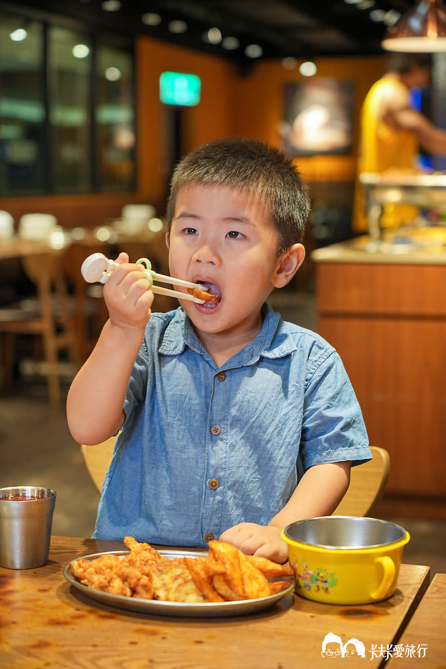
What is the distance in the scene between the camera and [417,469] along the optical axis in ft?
11.6

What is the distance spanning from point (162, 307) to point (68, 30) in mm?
3766

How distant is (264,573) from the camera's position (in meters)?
0.93

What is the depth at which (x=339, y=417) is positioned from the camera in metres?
1.24

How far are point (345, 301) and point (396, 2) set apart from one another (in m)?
7.86

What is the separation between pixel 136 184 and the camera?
438 inches

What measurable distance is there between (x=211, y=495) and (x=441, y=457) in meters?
2.49

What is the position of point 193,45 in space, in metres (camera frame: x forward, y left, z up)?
(12.27, 0.43, 4.21)

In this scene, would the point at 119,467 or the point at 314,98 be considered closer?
the point at 119,467

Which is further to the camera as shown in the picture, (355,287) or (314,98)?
(314,98)

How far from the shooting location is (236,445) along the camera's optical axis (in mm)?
1240

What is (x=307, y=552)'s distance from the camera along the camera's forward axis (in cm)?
91

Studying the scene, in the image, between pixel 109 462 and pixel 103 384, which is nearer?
pixel 103 384

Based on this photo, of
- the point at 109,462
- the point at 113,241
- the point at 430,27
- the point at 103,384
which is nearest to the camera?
the point at 103,384

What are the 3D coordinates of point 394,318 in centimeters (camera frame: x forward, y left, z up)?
(351, -71, 7)

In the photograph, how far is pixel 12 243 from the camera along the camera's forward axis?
6.33 meters

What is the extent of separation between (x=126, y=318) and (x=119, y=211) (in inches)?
364

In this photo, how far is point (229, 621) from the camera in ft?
2.81

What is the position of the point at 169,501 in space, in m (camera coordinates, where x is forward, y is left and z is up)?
(1.24, 0.08, -0.25)

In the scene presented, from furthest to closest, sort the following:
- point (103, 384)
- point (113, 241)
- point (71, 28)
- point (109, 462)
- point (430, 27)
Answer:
point (71, 28) > point (113, 241) > point (430, 27) > point (109, 462) > point (103, 384)

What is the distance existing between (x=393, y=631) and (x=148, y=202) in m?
10.5

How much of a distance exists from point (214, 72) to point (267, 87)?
3.63ft

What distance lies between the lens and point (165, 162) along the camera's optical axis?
1264 cm
